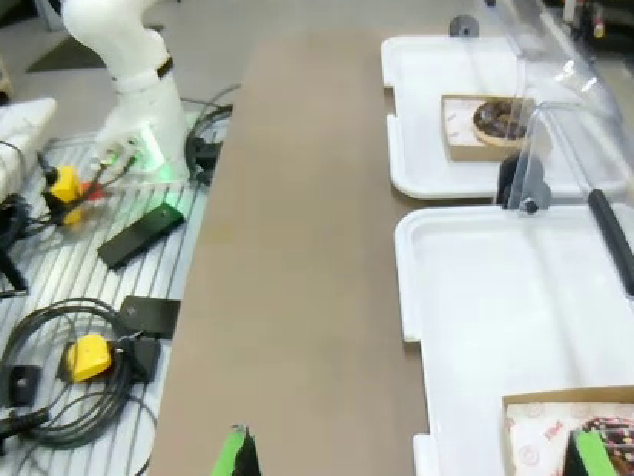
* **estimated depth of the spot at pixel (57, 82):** 3152 mm
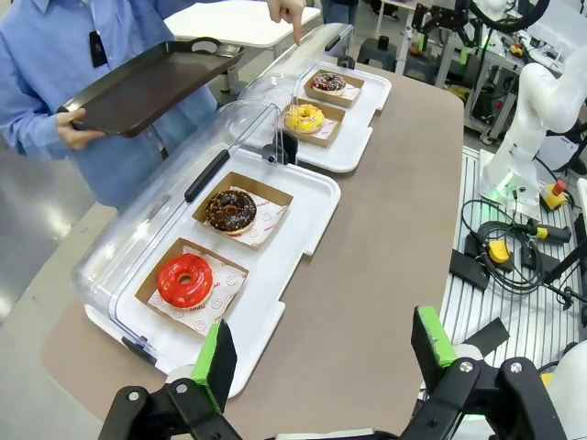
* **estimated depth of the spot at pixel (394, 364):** 468 mm
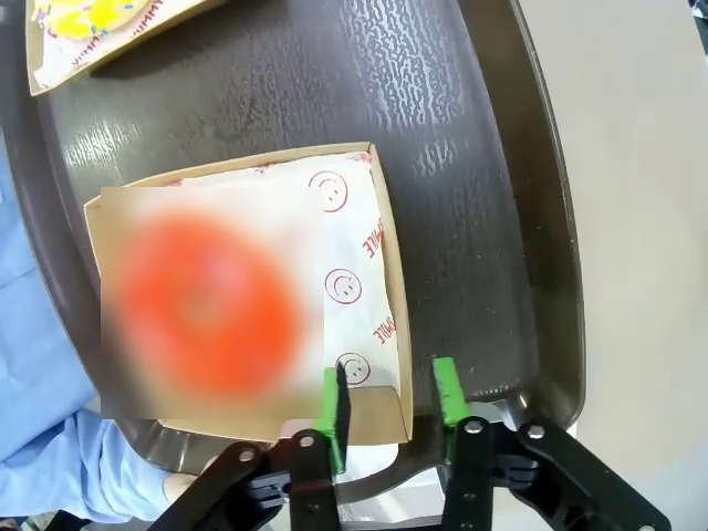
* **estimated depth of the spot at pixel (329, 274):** 156 mm
